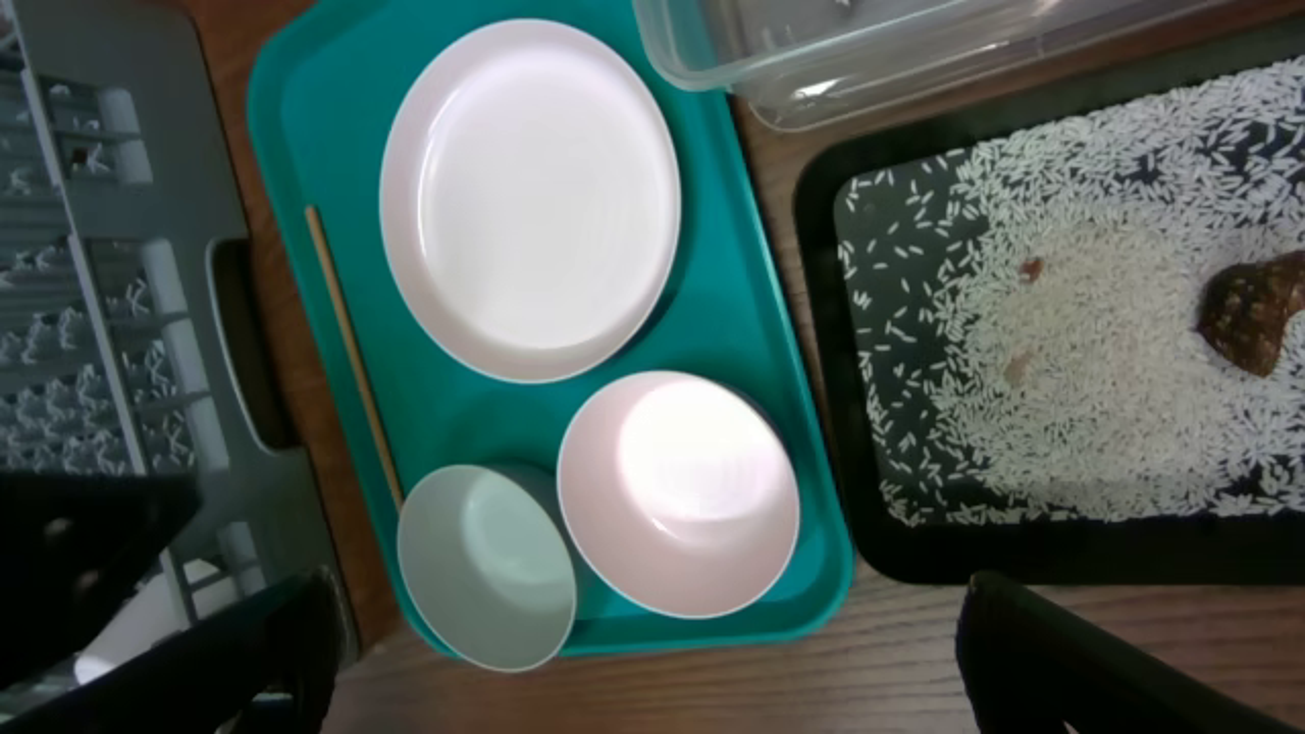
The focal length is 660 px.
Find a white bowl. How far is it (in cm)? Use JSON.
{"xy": [677, 482], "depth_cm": 35.1}
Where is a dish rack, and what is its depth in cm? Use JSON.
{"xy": [137, 396], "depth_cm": 39.2}
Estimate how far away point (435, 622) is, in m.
0.402
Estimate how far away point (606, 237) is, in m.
0.346
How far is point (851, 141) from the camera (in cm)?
29.1
